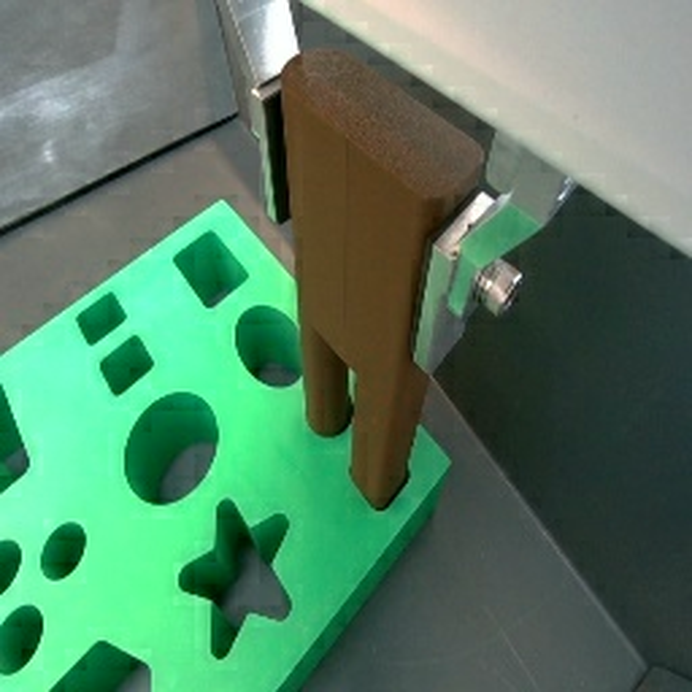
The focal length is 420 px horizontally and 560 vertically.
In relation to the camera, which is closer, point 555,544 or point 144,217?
point 555,544

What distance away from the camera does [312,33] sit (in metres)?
0.32

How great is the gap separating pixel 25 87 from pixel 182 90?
0.461 feet

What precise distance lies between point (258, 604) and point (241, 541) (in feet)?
0.09

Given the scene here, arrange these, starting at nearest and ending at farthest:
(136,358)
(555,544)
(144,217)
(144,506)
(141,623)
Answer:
(141,623), (144,506), (555,544), (136,358), (144,217)

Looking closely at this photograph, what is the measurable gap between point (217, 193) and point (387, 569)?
30.4 centimetres

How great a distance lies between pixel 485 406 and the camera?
27.7cm

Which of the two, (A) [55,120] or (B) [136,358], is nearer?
(B) [136,358]

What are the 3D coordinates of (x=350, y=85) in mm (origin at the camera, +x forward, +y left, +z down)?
(123, -4, -57)

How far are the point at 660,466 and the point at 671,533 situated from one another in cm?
2.6

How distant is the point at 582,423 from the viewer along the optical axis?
226mm

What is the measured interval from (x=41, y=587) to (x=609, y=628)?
0.30 meters

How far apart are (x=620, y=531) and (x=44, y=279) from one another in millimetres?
447

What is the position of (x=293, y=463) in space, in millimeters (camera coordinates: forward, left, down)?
(230, 24, 48)

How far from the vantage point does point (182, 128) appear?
0.45 m

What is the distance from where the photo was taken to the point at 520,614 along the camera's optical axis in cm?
23.7

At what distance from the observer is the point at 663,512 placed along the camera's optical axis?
0.662 ft

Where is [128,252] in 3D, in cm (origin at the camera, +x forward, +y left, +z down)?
(37.7, 18.8, -6.3)

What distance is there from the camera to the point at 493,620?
0.24 metres

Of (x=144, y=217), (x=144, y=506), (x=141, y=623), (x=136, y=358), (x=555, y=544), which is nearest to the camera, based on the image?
(x=141, y=623)

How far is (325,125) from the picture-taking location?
4.58 inches

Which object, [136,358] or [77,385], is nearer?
[77,385]

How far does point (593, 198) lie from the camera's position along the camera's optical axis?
19.9 centimetres
